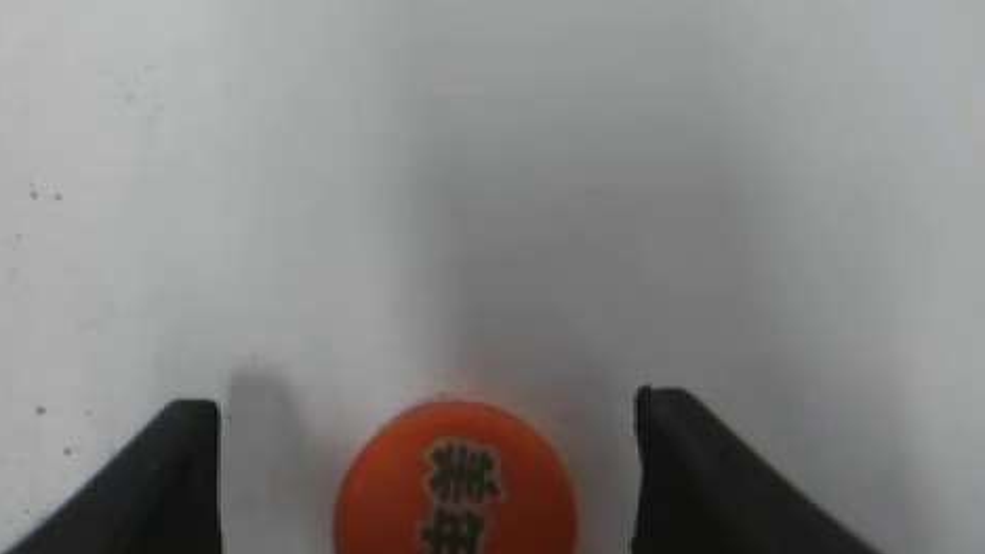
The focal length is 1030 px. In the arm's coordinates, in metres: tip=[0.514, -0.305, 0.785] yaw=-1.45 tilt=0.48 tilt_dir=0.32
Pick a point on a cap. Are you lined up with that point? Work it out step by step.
Cap: at (455, 525)
Where the gripper would land: (428, 479)
Offset right in the picture ≈ 0.003 m
Offset up in the picture ≈ -0.004 m
Picture right, in the arm's axes = (cos(yaw), sin(yaw)) = (cos(-1.45), sin(-1.45)) = (0.121, -0.993)
Picture up, in the arm's axes = (-sin(yaw), cos(yaw)) = (0.993, 0.121)
Move = offset right × picture right + offset up × picture up = 0.003 × (0.121, -0.993) + (-0.004) × (0.993, 0.121) = (-0.004, -0.003) m
Target = tip + move = (0.514, -0.305) + (-0.004, -0.003) = (0.510, -0.308) m
Length of the move = √((-0.004)² + (-0.003)²) = 0.005 m
Lined up (within 0.02 m)? 0.005 < 0.02, so yes
